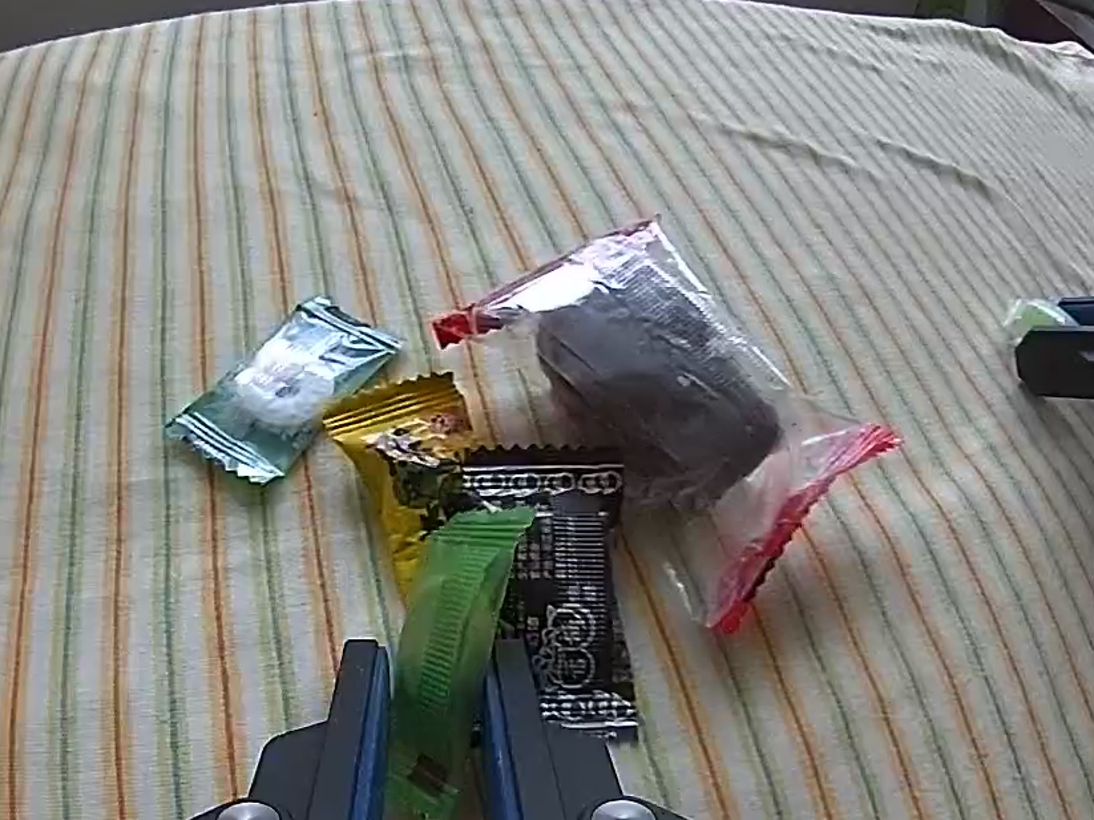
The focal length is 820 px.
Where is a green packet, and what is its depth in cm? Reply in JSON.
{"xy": [445, 634], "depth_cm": 10.9}
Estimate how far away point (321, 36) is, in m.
0.24
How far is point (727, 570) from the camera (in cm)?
13.4
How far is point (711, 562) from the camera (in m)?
0.14
